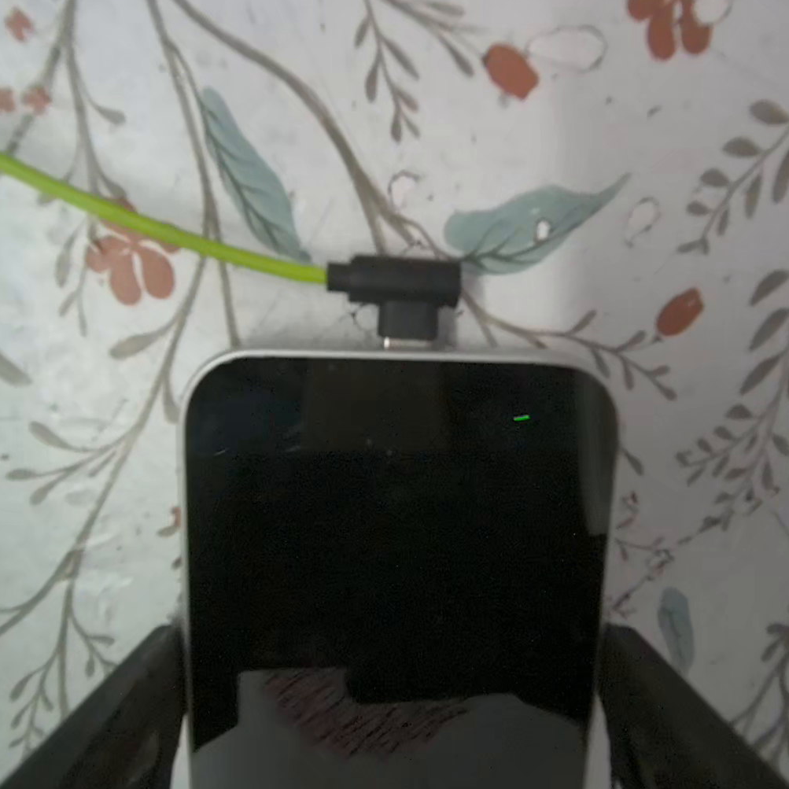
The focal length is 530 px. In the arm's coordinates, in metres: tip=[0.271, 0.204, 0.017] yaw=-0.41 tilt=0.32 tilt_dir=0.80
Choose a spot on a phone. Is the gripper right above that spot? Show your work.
Phone: pixel (398, 488)
Spot straight below the gripper: (398, 661)
Error right in the picture ≈ 0.000 m
Error up in the picture ≈ 0.032 m
Picture right, in the arm's axes = (cos(yaw), sin(yaw)) = (cos(-0.41), sin(-0.41)) = (0.917, -0.399)
Picture up, in the arm's axes = (-sin(yaw), cos(yaw)) = (0.399, 0.917)
Move = error right * picture right + error up * picture up = 0.000 * (0.917, -0.399) + 0.032 * (0.399, 0.917) = (0.013, 0.029) m
Target = tip + move = (0.271, 0.204) + (0.013, 0.029) = (0.284, 0.233) m
Length of the move = sqrt(0.013^2 + 0.029^2) = 0.032 m
Lined up (within 0.02 m)? 0.032 >= 0.02, so no
